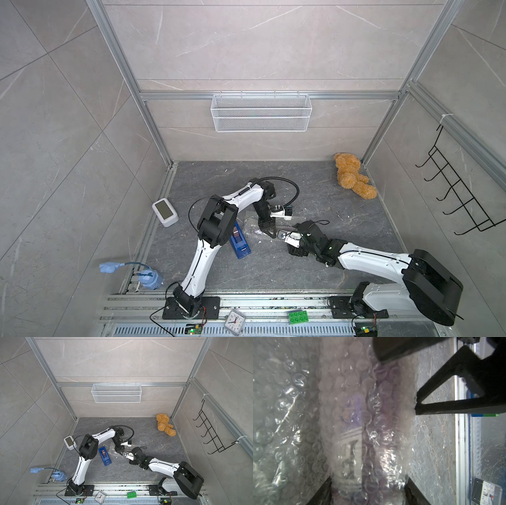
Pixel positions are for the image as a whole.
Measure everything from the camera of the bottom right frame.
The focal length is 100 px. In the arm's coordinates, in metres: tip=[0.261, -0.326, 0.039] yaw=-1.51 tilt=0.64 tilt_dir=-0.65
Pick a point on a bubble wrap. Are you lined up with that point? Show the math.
Bubble wrap: pixel (271, 414)
Spot straight below the gripper: (358, 469)
Gap right in the image ~ -0.077 m
Gap up in the image ~ 0.057 m
Image right, in the arm's axes = (cos(yaw), sin(yaw)) = (cos(-1.51), sin(-1.51)) = (0.061, -0.998)
Image up, in the arm's axes = (-sin(yaw), cos(yaw)) = (0.998, 0.061)
Move = gap right * image right + gap up * image up = -0.077 * (0.061, -0.998) + 0.057 * (0.998, 0.061) = (0.052, 0.080) m
New position = tip + move = (0.261, -0.326) + (0.052, 0.080) = (0.313, -0.246) m
Length of the move = sqrt(0.052**2 + 0.080**2) = 0.095 m
Lined up (within 0.02 m)? 0.095 >= 0.02, so no
